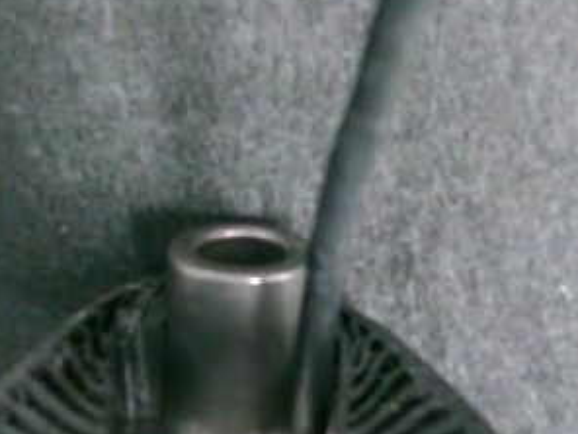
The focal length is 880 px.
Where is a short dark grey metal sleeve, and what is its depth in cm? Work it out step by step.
Location: (233, 382)
Opposite edges: (160, 373), (291, 379)
Span in pixels = √((291 − 160)² + (379 − 373)²) = 131 px
True span ≈ 1.7 cm
Distance = focal length × true span ÷ span in pixels = 880 × 1.7 ÷ 131 = 11.4 cm
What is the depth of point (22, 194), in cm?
12.4
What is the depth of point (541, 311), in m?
0.126
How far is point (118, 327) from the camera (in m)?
0.113
